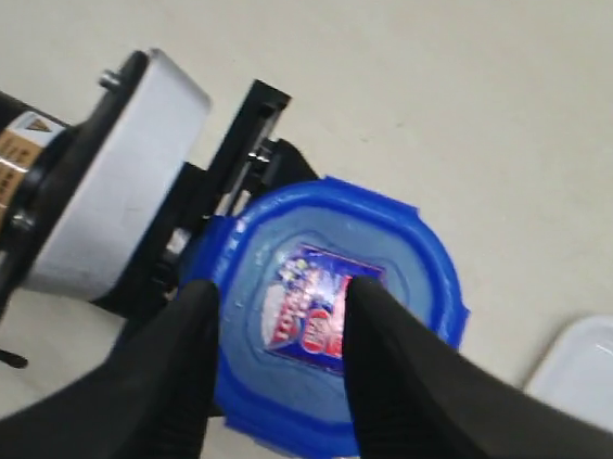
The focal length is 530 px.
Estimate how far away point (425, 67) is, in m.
0.38
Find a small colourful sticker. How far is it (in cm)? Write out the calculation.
Pixel: (303, 316)
Endpoints: (302, 362), (336, 254)
Apparent size = √((336 − 302)² + (362 − 254)²) = 113 px
Physical size ≈ 3.5 cm
Distance = focal length × physical size / apparent size = 530 × 3.5 / 113 = 16.4 cm
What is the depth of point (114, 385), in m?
0.07
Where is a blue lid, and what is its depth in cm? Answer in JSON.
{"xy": [281, 262], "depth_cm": 17.0}
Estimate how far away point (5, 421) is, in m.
0.06
